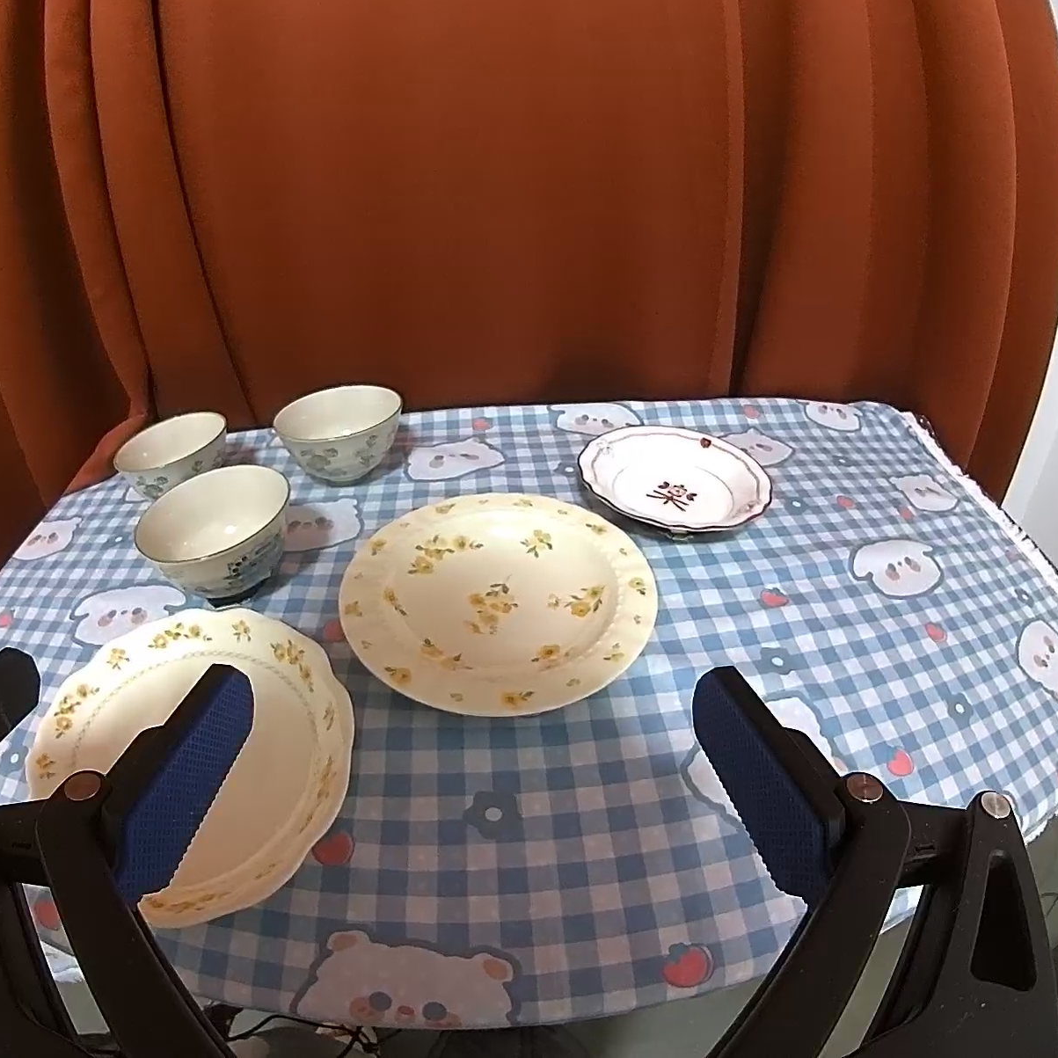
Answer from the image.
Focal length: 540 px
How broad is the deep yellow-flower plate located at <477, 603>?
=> 204 millimetres.
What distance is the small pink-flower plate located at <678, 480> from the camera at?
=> 496 millimetres.
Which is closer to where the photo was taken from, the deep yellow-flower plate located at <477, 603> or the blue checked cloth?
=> The blue checked cloth.
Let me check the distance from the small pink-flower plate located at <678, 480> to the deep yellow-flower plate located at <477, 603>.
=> 249 millimetres.
